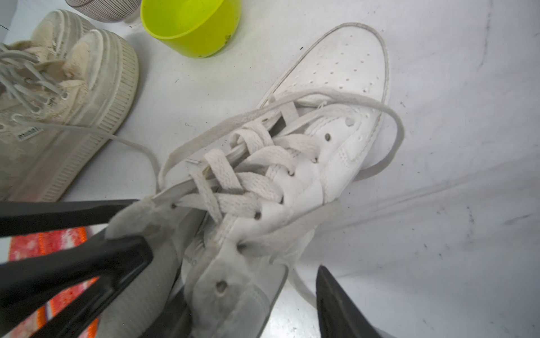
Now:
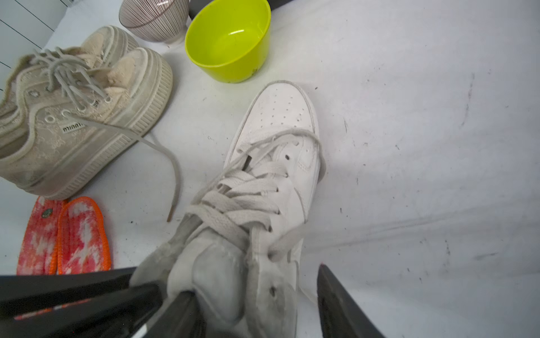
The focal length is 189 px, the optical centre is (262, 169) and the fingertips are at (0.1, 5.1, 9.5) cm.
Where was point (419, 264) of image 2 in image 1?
[437, 238]
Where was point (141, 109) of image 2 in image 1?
[106, 101]
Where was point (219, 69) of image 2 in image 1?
[184, 39]
